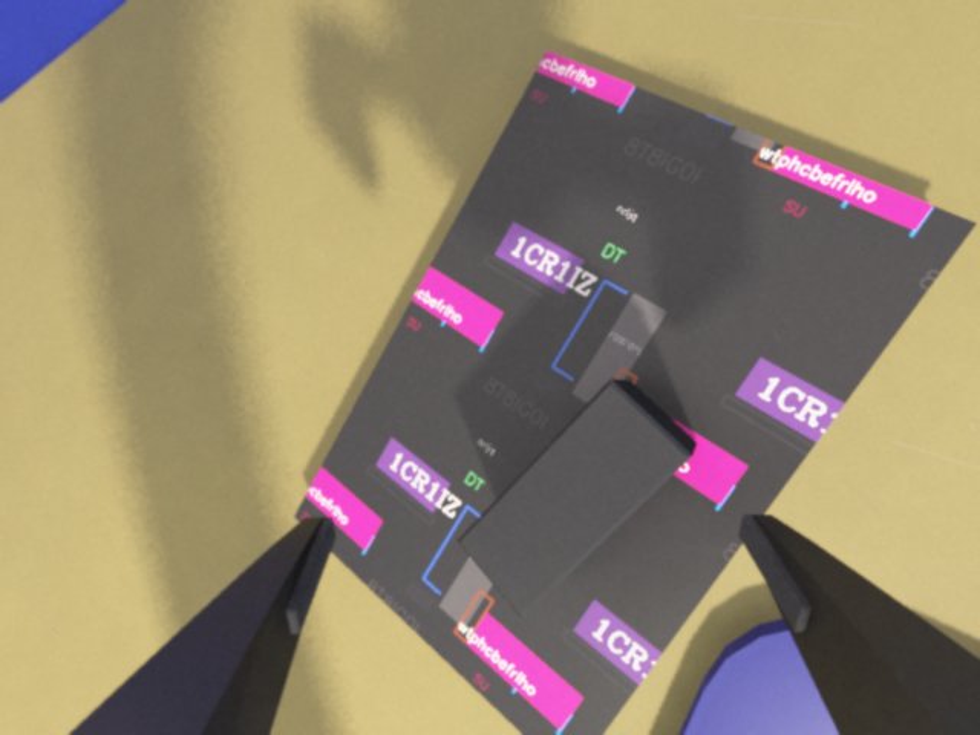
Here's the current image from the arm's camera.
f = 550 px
In the plane perpendicular to the gripper's axis, the tool must move to align with the book by 0.022 m to the right and 0.029 m up.
In the plane perpendicular to the gripper's axis, the tool must move to align with the spot at 463,62 by 0.023 m to the left and 0.109 m up.
In the plane perpendicular to the gripper's axis, the tool must move to align with the spot at 539,107 by 0.007 m to the right and 0.090 m up.
In the plane perpendicular to the gripper's axis, the tool must move to align with the spot at 423,124 by 0.041 m to the left and 0.084 m up.
Distance from the claw tips to the block is estimated at 0.028 m.
The fingertips would draw even with the book after a forward move of 0.086 m.
Along the camera's viewing axis, the spot at 463,62 is 0.234 m out.
